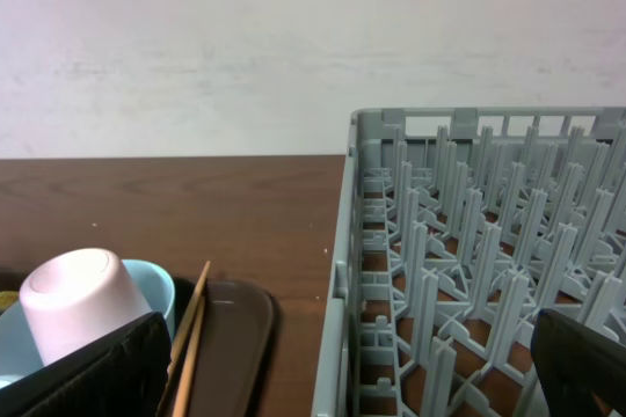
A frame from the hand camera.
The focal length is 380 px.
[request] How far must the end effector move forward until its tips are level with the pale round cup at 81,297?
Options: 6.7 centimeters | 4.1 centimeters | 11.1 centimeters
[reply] 11.1 centimeters
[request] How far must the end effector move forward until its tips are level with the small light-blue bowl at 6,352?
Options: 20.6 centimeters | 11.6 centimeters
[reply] 11.6 centimeters
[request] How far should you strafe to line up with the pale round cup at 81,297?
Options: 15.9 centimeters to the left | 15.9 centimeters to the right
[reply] 15.9 centimeters to the left
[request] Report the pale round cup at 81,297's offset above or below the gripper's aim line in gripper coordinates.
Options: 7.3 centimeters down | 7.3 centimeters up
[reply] 7.3 centimeters down
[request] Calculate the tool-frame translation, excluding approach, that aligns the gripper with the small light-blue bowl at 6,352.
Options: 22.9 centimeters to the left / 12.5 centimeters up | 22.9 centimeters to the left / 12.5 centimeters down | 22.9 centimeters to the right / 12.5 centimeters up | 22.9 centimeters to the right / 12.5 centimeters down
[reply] 22.9 centimeters to the left / 12.5 centimeters down
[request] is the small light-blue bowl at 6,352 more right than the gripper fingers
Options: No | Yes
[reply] No
